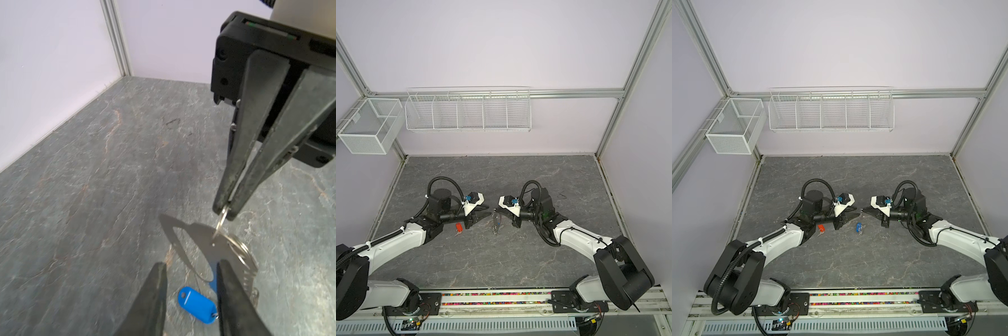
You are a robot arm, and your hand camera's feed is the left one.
Operator: What's the horizontal offset of the blue-tagged key at (196, 304) from the tool tip in this view, in mm?
Robot: right 12 mm
Operator: Compute the distance along the gripper's forward axis from the finger tips to the blue-tagged key at (196, 304). I need it in mm.
Robot: 70 mm
